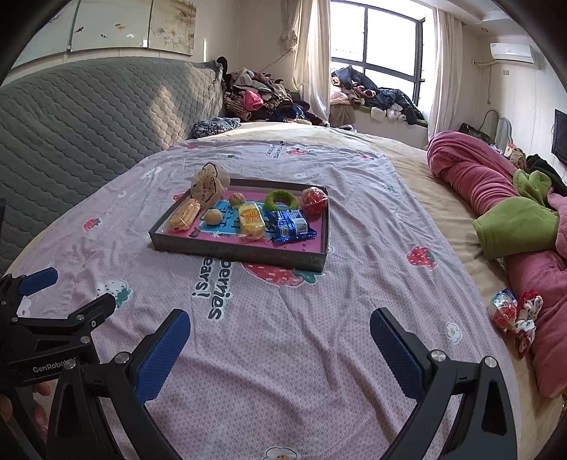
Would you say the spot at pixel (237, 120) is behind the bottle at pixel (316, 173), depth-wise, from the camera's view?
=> There isn't a bottle in this view.
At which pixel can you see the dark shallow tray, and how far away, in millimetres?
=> (234, 253), 321 millimetres
